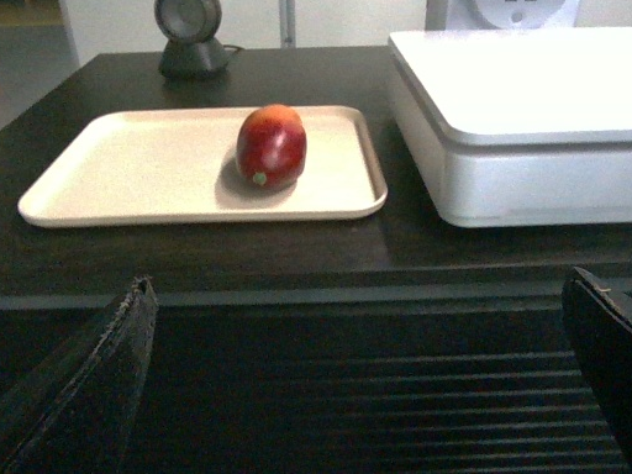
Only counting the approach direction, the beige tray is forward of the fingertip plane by 0.342 metres.
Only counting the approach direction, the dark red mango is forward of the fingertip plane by 0.294 metres.
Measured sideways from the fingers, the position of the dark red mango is 0.039 metres to the left.
